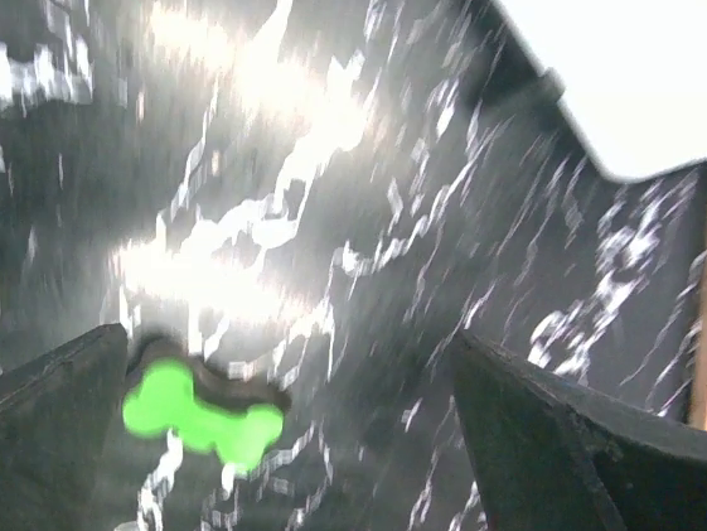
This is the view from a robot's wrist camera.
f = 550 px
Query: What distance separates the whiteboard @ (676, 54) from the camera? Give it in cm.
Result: 24 centimeters
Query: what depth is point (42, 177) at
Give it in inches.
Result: 8 inches
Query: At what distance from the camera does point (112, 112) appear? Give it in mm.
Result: 205 millimeters
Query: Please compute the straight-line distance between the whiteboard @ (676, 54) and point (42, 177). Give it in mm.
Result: 260 millimeters
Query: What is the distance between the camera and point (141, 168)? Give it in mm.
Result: 216 millimeters
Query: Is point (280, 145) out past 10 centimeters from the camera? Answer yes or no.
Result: yes
